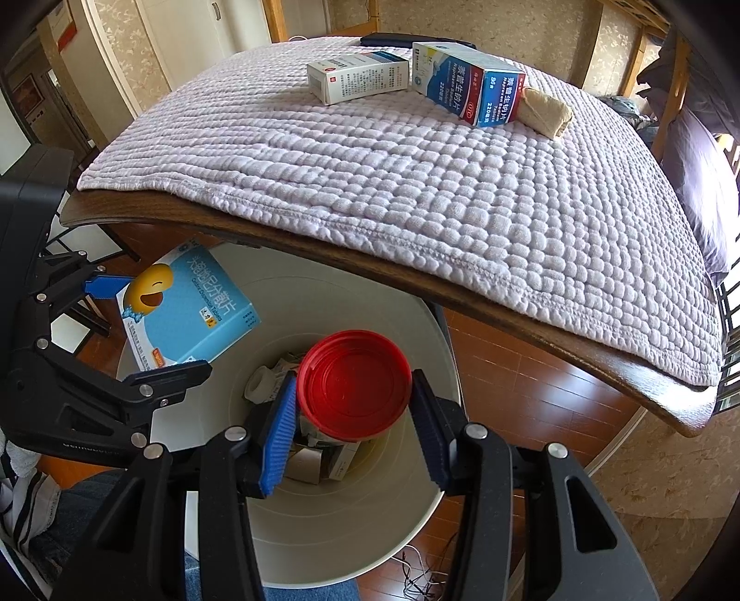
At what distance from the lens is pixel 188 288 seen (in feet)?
0.508

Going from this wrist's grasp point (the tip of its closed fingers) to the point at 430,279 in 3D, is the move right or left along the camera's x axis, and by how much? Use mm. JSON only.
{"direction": "right", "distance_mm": 29}

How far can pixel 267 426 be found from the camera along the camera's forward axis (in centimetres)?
7.8

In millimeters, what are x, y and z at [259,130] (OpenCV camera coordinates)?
(-69, -131, 166)

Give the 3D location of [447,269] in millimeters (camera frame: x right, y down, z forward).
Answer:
(36, -16, 108)

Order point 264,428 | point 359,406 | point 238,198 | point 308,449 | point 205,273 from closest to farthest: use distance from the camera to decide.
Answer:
point 264,428, point 359,406, point 238,198, point 205,273, point 308,449

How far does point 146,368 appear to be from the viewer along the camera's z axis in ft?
0.410

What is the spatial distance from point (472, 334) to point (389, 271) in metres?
0.940

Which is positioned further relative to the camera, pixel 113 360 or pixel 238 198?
pixel 113 360

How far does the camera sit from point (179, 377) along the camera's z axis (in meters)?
0.125

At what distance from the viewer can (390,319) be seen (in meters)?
0.203

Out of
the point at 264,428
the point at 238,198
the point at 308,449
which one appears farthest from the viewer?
the point at 308,449

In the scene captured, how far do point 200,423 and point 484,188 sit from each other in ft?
1.121

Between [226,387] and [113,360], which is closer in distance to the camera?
[226,387]

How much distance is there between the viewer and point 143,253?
47.97 inches

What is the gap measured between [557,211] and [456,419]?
4.81 inches

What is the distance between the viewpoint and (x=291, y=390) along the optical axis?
0.328 feet

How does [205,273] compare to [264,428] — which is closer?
[264,428]

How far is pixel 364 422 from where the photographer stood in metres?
0.105

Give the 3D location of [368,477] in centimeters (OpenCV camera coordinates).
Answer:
(1.4, 18.8, 28.3)

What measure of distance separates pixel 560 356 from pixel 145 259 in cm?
166.2

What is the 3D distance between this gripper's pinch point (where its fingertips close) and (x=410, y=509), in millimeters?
101

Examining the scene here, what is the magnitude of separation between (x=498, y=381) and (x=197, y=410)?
91.8 centimetres

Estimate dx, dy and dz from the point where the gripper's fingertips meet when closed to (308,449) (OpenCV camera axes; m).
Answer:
(-0.060, 0.137, 0.194)

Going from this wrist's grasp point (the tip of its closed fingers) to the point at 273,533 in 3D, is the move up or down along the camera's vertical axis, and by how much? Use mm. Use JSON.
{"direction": "down", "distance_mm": 164}

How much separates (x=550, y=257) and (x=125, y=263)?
5.873ft

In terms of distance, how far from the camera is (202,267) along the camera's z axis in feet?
0.538
